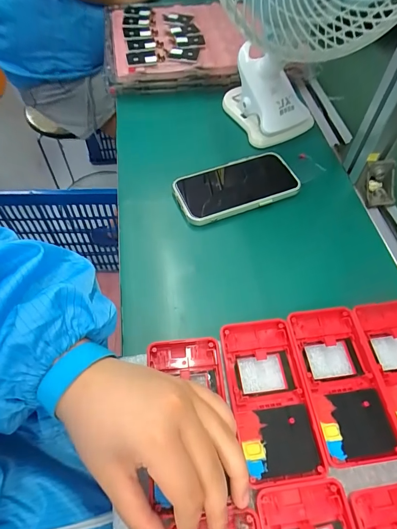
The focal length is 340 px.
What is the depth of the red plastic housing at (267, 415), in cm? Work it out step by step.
Endpoints: (251, 321), (290, 478)
True size ≈ 13.1 cm
Size in pixels = √((290 - 251)² + (478 - 321)²) = 162 px
Depth = focal length · true size / size in pixels = 340 · 13.1 / 162 = 27.5 cm
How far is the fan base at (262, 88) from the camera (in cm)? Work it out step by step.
Endpoints: (245, 41), (298, 136)
True size ≈ 15.4 cm
Size in pixels = √((298 - 245)² + (136 - 41)²) = 109 px
Depth = focal length · true size / size in pixels = 340 · 15.4 / 109 = 48.0 cm
